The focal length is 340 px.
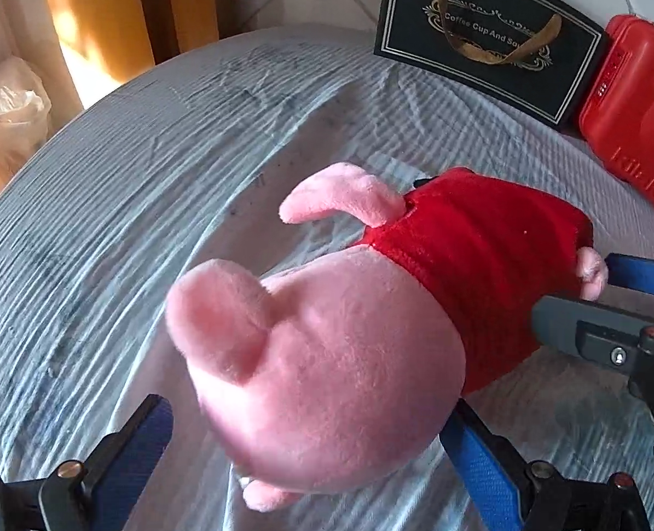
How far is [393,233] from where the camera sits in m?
0.12

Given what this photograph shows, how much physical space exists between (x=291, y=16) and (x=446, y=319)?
1.951 feet

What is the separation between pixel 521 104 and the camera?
0.35 meters

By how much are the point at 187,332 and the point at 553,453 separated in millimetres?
209

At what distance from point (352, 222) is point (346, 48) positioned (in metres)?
0.33

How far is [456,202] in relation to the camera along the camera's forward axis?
0.12 meters

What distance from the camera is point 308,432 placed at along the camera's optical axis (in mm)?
78

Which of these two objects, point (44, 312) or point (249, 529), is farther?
point (44, 312)

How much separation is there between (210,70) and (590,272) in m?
0.41

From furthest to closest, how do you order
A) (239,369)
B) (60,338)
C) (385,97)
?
(385,97)
(60,338)
(239,369)

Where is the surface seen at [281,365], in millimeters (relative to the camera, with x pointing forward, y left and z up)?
(82, 11, -25)

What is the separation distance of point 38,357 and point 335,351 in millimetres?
197

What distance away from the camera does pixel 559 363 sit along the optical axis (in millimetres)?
178

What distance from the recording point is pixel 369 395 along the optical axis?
0.08 meters

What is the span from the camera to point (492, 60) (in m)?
0.32

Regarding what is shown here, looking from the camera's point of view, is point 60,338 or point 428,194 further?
point 60,338

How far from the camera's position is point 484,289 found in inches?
4.07

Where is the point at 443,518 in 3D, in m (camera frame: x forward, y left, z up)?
(0.126, -0.062, -0.124)

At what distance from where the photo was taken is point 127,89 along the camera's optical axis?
1.055 ft

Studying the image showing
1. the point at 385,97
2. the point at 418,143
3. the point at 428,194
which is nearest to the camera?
the point at 428,194

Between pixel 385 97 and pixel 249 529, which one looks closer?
pixel 249 529

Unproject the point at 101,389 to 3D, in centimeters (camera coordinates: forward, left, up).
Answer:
(14.5, 12.4, -6.5)

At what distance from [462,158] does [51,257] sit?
13.68 inches
